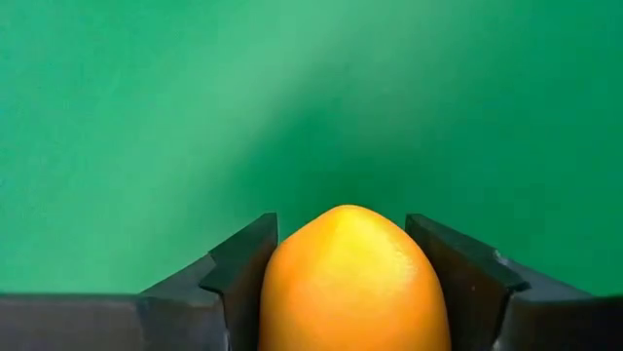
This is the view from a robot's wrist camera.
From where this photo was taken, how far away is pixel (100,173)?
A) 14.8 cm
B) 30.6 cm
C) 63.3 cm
A)
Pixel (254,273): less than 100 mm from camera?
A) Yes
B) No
A)
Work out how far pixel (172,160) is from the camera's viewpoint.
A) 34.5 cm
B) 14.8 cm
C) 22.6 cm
B)
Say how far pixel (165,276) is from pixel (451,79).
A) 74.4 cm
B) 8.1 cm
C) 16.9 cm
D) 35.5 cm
C)
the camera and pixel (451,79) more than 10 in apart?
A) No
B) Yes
A)
